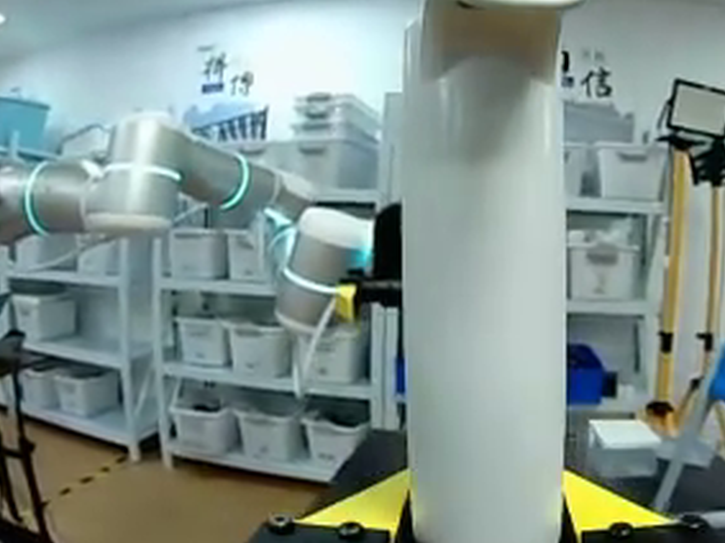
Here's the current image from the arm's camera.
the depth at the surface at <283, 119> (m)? The surface at <283, 119> appears at a camera distance of 3.0 meters.
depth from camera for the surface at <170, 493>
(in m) The depth of the surface at <170, 493> is 2.3 meters.
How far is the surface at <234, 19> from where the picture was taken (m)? The distance from the camera to the surface at <234, 19> is 3.1 meters.
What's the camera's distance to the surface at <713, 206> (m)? From the lens, the surface at <713, 206> is about 2.0 meters away.
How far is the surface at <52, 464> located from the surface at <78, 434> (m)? Going straight from the surface at <52, 464> to the surface at <78, 434> covers 0.5 meters.
